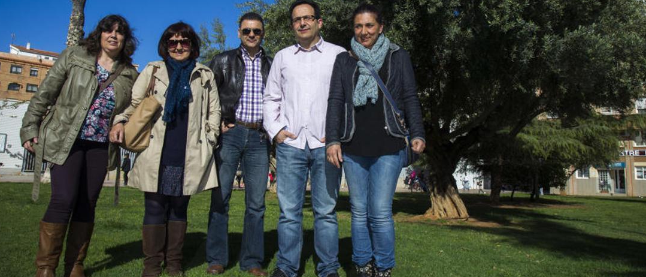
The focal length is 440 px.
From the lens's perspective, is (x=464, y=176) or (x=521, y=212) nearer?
(x=521, y=212)

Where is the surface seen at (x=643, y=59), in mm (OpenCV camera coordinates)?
(6055, -1483, 8469)

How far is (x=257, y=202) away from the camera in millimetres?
3974

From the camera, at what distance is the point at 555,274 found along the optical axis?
4.88m

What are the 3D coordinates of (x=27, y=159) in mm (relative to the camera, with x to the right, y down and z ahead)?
(-23624, 1649, 33907)

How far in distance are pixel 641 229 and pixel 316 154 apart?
1142 centimetres

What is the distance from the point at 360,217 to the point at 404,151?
620mm

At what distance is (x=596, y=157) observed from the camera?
79.3ft

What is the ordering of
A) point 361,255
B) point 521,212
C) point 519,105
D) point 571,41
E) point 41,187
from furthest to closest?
point 521,212, point 41,187, point 519,105, point 571,41, point 361,255

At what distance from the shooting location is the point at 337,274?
12.0 feet

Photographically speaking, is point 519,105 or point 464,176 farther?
point 464,176

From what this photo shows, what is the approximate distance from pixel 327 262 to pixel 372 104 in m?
1.38

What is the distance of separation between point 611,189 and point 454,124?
4233cm

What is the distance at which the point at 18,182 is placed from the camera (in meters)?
16.8

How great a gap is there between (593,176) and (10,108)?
190 feet

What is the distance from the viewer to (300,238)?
12.3 ft

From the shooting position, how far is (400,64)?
3.50 metres

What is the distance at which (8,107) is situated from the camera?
33.3 m

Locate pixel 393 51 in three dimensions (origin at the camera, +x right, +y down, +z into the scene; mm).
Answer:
(566, -695, 3537)

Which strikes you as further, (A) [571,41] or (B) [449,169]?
(B) [449,169]

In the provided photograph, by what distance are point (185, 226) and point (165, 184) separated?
1.48 ft

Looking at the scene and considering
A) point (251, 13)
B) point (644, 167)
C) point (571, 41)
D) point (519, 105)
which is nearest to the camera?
point (251, 13)

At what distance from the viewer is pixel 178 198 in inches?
145
